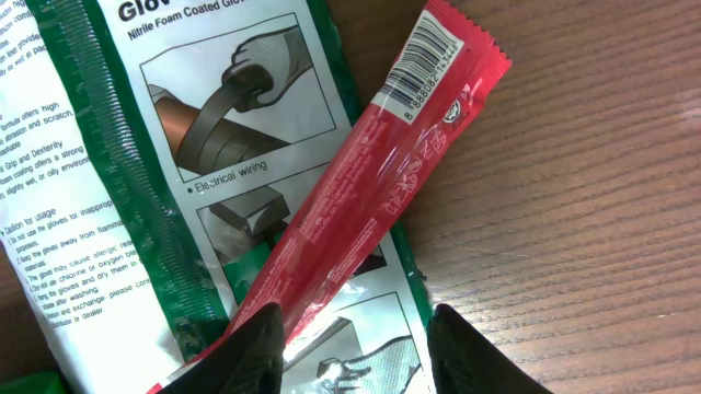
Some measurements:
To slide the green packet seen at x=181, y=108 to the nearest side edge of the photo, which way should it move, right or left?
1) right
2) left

2)

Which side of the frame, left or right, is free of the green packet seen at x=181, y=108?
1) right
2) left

1)

